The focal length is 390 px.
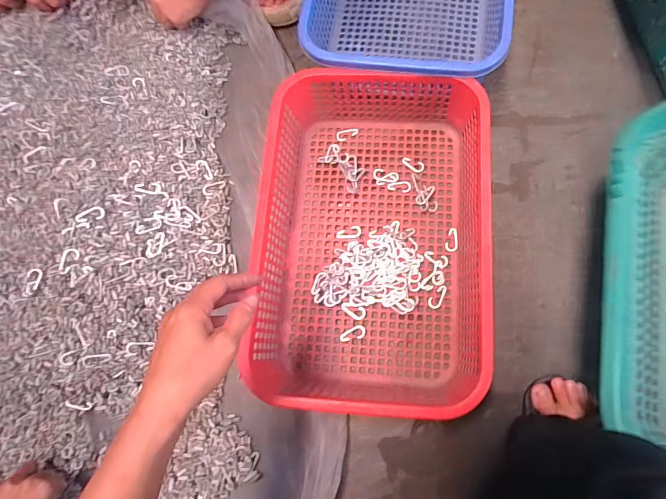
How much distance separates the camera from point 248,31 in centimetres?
68.4

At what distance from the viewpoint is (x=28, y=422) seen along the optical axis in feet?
1.926

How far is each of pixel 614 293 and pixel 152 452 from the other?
0.459 m

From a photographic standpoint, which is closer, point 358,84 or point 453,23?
point 358,84

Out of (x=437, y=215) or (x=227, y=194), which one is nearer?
(x=437, y=215)

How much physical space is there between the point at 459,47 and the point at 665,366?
0.562 m

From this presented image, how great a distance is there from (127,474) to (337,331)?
1.090ft

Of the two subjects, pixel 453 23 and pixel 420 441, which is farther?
pixel 453 23

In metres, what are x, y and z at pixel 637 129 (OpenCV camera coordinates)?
(0.381, -0.151, 0.447)

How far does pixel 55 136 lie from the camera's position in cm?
67.9

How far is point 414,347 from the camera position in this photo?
1.787 feet

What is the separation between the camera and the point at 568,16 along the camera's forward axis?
2.038 feet

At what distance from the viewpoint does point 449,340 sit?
1.772 ft

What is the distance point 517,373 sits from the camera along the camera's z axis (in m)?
0.512

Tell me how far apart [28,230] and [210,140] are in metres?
0.286

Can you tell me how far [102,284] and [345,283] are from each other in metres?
0.336

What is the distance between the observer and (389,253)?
57.3cm

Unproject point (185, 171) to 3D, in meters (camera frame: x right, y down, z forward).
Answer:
(-0.230, -0.123, 0.637)

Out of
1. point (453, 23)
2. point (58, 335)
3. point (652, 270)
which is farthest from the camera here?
point (453, 23)

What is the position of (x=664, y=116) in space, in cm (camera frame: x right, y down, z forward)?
(41.3, -16.5, 44.1)

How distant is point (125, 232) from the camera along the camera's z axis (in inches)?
23.25

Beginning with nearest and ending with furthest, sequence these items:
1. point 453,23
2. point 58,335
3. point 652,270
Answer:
point 652,270 < point 58,335 < point 453,23

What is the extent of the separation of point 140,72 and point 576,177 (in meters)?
0.747
